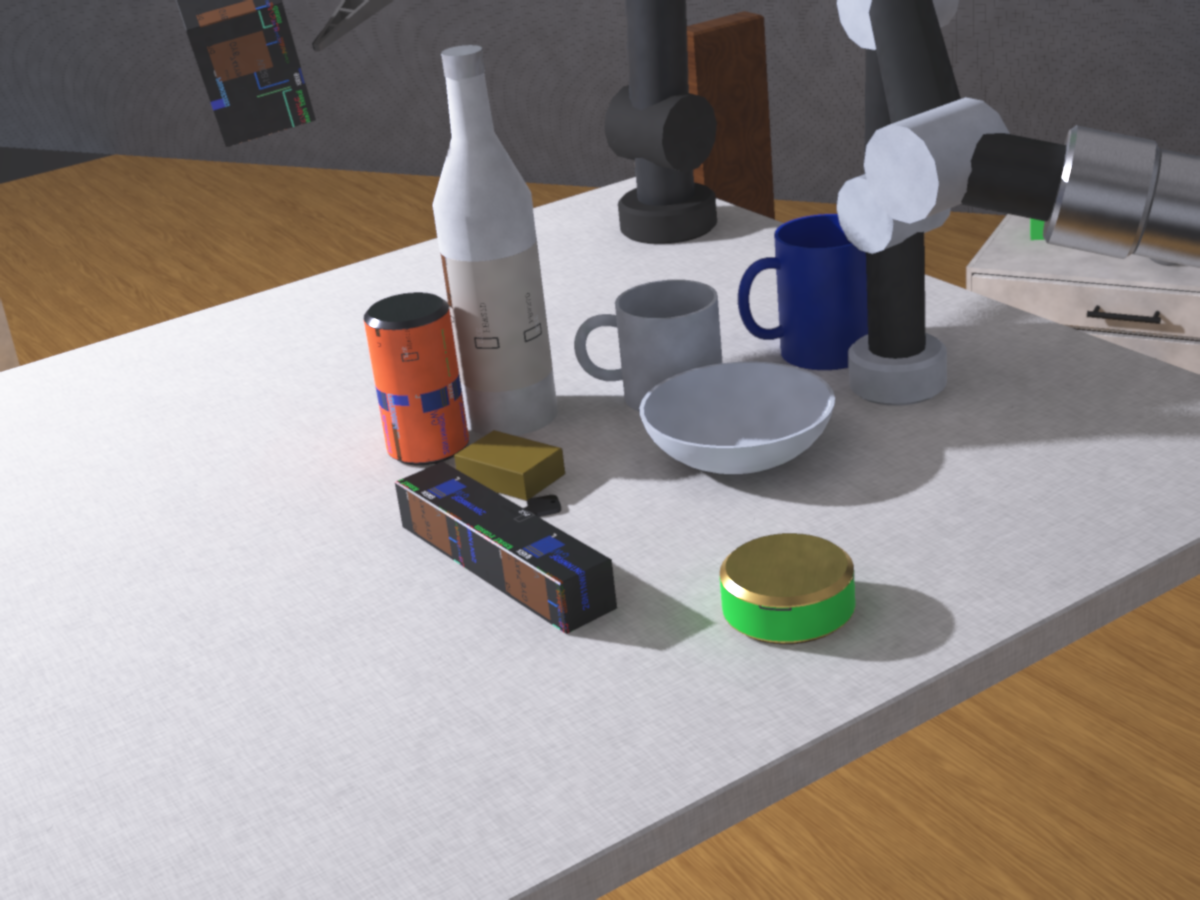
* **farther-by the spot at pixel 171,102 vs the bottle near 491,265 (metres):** 4.02
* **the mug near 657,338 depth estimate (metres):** 1.31
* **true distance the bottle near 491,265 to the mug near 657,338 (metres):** 0.14
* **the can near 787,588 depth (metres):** 1.03
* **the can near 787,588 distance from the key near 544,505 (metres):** 0.25
